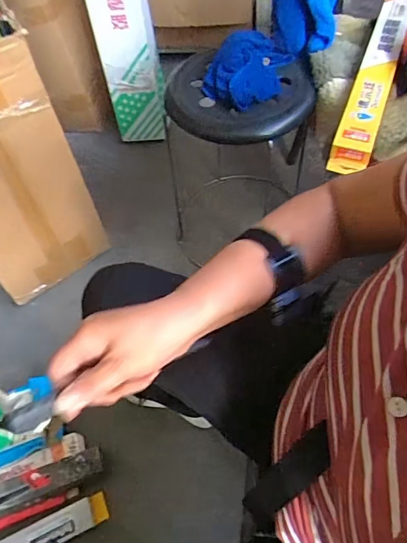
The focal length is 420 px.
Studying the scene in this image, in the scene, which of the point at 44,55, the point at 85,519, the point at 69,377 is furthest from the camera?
the point at 44,55

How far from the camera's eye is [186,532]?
30.66 inches

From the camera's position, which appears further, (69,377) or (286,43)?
(286,43)

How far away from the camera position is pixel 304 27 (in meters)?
0.742

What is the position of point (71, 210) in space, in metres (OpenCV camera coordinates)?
(-0.297, -0.139, 0.946)

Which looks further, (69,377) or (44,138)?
(44,138)

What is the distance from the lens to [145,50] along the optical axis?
3.577 feet

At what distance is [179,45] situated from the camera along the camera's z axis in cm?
140.7

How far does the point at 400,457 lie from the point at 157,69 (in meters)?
1.169

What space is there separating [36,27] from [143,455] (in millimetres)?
1017

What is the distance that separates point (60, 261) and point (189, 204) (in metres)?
0.364

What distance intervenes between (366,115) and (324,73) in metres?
0.145

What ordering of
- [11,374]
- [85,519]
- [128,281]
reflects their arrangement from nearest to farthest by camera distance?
[128,281] < [85,519] < [11,374]

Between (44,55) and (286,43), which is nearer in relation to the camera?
(286,43)

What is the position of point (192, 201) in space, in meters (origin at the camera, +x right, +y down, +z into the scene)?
(-0.031, -0.192, 1.139)

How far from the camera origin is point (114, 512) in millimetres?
798

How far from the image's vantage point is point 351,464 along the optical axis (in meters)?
0.301

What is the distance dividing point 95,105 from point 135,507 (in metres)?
1.087

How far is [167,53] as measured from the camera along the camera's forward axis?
143.8 centimetres

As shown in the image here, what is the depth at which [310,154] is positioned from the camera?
3.882ft

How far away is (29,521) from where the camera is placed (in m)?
0.788

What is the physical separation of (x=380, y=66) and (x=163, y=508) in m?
0.883

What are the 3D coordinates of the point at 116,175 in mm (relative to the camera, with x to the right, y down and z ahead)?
(-268, -297, 1290)
